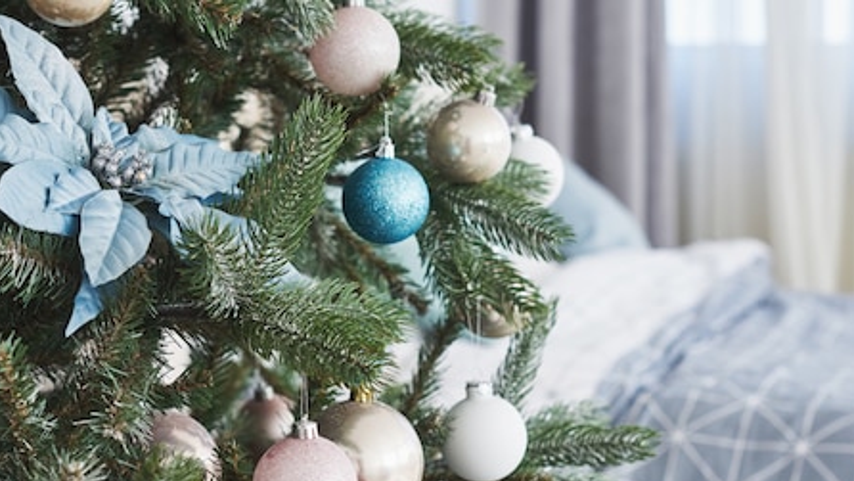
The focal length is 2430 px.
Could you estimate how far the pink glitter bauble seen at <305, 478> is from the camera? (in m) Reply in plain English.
Its depth is about 1.50 m.

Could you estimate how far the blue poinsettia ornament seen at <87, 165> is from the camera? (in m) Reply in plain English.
Its depth is about 1.50 m.

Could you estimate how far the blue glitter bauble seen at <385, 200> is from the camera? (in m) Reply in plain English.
Its depth is about 1.63 m.

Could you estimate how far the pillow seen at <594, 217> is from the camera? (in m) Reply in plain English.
Its depth is about 3.92 m.

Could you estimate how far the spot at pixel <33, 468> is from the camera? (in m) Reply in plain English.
Its depth is about 1.45 m.

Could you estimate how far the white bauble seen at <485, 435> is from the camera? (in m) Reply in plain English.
Its depth is about 1.70 m.

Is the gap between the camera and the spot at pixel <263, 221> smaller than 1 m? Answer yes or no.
No

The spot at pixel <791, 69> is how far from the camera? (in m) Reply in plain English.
Roughly 4.81 m.

